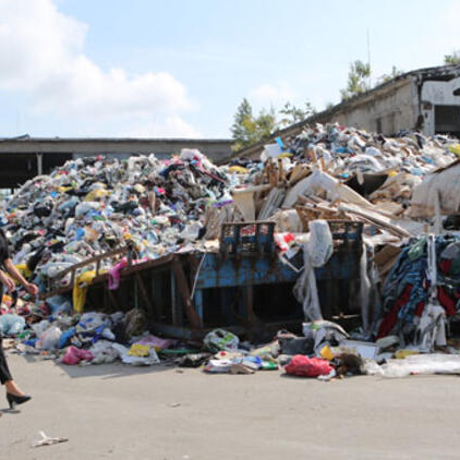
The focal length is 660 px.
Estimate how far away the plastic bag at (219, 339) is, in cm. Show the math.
Endpoints: (205, 335), (238, 347)
Actual size: about 37.7 cm
Size in the image = sqrt((238 - 205)^2 + (347 - 335)^2) = 35 px
Depth = focal length * actual size / size in the image = 660 * 37.7 / 35 = 710.9 cm
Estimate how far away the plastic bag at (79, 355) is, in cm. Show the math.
Endpoints: (63, 353), (91, 361)
Actual size: about 31.9 cm
Size in the image = sqrt((91 - 63)^2 + (361 - 353)^2) = 29 px
Depth = focal length * actual size / size in the image = 660 * 31.9 / 29 = 726.0 cm
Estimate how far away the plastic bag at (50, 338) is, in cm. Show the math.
Endpoints: (56, 325), (43, 351)
Actual size: about 35.3 cm
Size in the image = sqrt((56 - 43)^2 + (351 - 325)^2) = 29 px
Depth = focal length * actual size / size in the image = 660 * 35.3 / 29 = 803.4 cm
